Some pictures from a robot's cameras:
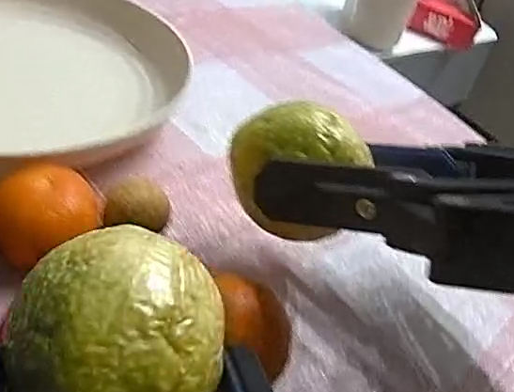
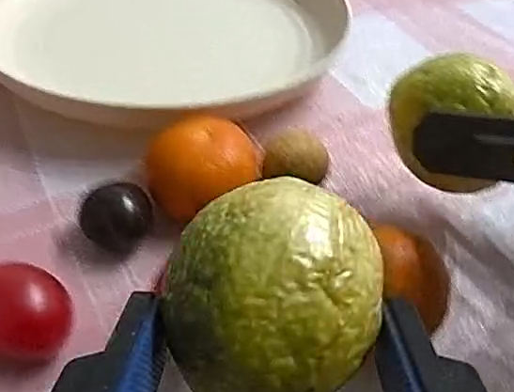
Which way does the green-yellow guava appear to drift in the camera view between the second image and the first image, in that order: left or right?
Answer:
Left
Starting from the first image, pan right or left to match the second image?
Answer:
Left
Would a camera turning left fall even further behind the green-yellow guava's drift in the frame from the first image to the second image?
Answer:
Yes
